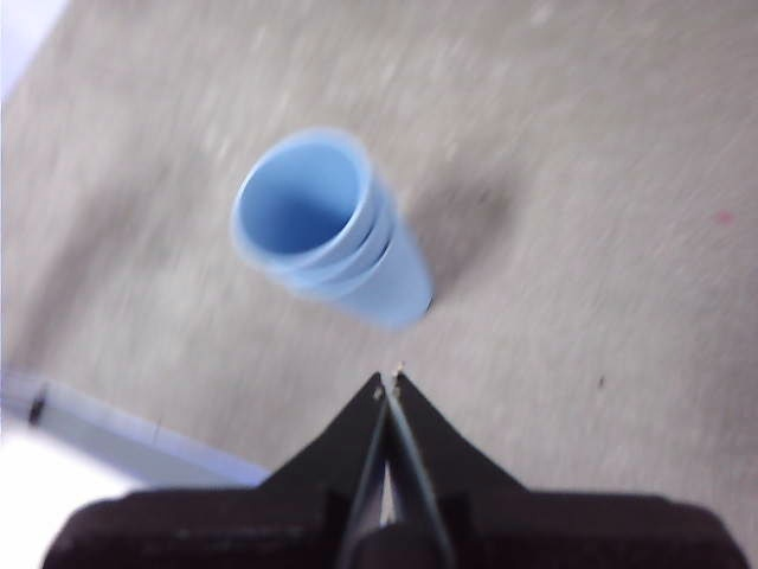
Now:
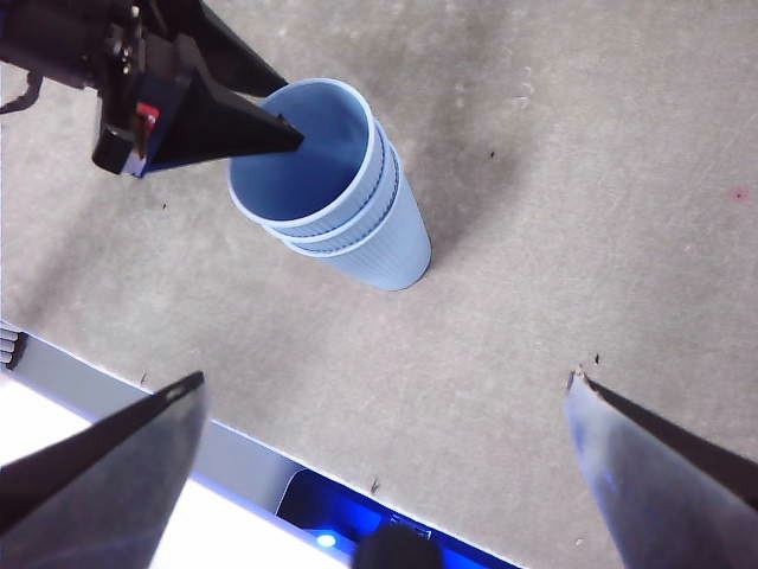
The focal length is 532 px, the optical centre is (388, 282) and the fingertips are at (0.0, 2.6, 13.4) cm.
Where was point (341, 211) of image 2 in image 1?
[342, 249]
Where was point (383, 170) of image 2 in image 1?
[379, 211]
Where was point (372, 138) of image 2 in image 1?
[365, 181]
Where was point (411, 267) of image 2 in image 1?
[413, 305]
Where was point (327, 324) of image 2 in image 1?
[336, 364]
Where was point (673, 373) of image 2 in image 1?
[676, 391]
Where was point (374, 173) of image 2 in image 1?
[371, 213]
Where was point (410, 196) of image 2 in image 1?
[408, 236]
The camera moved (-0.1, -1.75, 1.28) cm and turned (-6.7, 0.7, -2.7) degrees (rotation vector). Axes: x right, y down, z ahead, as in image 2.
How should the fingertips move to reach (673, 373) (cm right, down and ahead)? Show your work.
Match in image 1: (676, 391)
Lens distortion: small
Without the rotation = (676, 391) rotated by (6.7, -0.7, 2.7) degrees = (659, 340)
Shift in y = 340 − 373 = -33 px
Pixels from centre = 340 − 282 = 58 px
Depth = (focal length × move down − pixels from centre × move ahead) / shift = (532 × (-1.75) − 58 × 1.28) / (-33) = (-931 − 74.24) / (-33) = -1005.24 / (-33) = 30.5 cm
Right of the camera ≈ 16.1 cm
Down from the camera ≈ 5.2 cm
From the fingertips = (right, down, depth) − fingertips = (16.1, 5.2, 30.5) − (0.0, 2.6, 13.4) = (16.1, 2.6, 17.1) cm
If I closed now, would that point be between the fingertips? no
